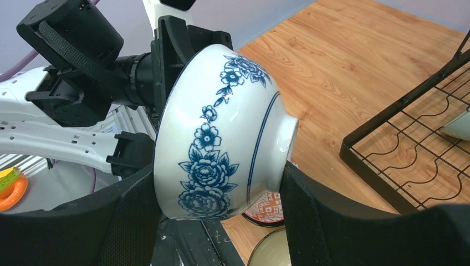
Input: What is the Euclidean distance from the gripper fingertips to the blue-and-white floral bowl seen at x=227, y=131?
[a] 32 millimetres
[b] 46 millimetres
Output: [b]
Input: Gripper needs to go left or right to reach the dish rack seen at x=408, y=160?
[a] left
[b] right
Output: [b]
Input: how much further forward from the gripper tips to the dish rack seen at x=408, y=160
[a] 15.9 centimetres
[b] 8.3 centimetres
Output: [a]
